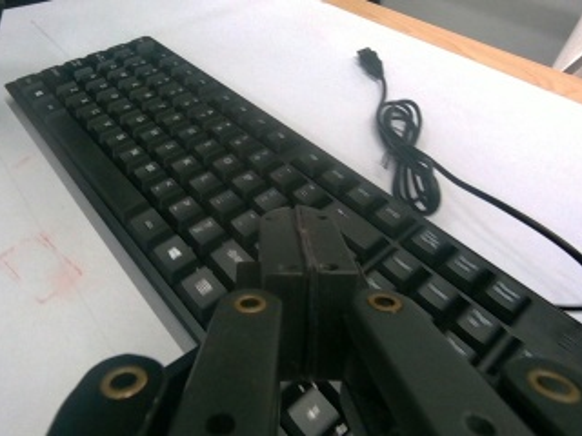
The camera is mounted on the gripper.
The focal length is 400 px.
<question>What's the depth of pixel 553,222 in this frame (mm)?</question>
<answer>Close to 246 millimeters.</answer>
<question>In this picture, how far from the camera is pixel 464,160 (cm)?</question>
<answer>Maybe 28.1 centimeters.</answer>
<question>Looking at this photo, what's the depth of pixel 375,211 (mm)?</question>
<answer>About 210 millimeters from the camera.</answer>
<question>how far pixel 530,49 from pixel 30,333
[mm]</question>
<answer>Approximately 1831 millimeters.</answer>
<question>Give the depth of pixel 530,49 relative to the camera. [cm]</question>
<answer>Roughly 154.1 centimeters from the viewpoint.</answer>
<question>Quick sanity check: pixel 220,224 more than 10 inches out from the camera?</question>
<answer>No.</answer>
